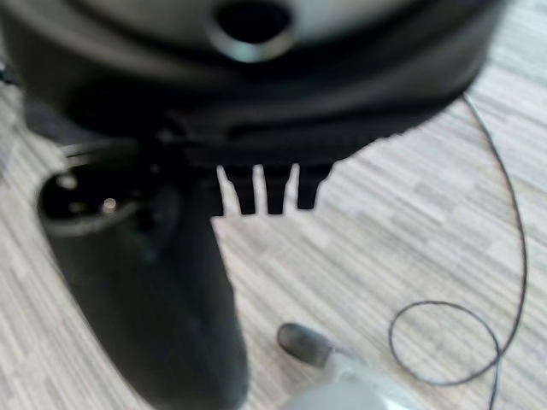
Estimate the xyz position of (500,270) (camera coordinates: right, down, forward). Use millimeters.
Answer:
(482, 118, 544)

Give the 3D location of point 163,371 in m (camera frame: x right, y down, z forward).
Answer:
(-0.034, 0.049, 0.080)

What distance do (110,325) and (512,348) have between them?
706mm

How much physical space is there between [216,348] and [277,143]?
0.073m

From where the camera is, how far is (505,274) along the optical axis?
53.9 centimetres

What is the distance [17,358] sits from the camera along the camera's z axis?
27.84 inches

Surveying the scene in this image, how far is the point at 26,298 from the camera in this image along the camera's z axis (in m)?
0.763

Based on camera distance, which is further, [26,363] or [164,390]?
[26,363]

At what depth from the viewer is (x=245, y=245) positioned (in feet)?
2.200

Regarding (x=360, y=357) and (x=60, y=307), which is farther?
(x=60, y=307)

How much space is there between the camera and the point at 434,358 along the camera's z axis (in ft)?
1.689

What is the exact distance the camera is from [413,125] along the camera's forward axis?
0.210 feet

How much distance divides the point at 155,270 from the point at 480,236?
2.318 ft

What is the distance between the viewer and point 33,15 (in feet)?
0.149

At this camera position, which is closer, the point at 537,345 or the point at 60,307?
the point at 537,345

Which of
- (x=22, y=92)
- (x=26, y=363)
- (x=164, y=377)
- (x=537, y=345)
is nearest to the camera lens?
(x=22, y=92)

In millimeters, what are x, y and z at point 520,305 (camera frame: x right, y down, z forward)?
(503, 184, 516)

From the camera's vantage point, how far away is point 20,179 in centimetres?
93.5

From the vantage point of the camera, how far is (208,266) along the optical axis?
3.21 inches

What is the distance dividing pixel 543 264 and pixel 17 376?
1.319m

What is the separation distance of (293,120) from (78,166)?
57 millimetres

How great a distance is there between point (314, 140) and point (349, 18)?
2.6cm

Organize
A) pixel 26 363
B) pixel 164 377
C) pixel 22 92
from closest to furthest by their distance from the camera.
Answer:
pixel 22 92
pixel 164 377
pixel 26 363
